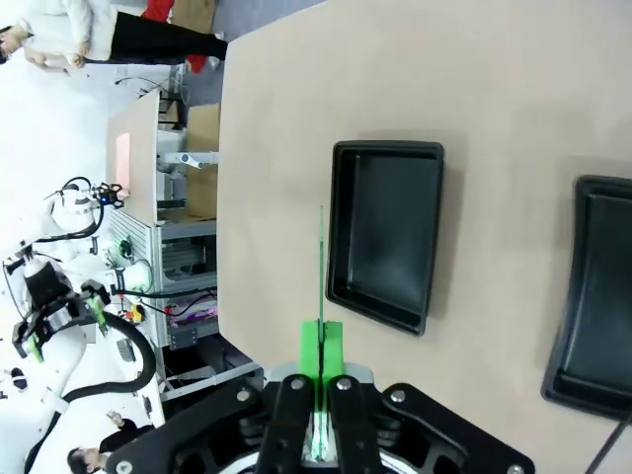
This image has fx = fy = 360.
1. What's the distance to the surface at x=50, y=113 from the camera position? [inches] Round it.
85 inches
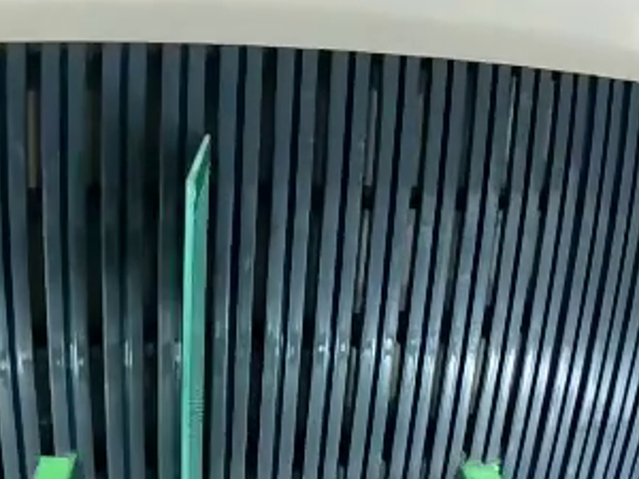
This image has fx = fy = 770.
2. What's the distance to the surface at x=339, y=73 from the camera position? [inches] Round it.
8 inches
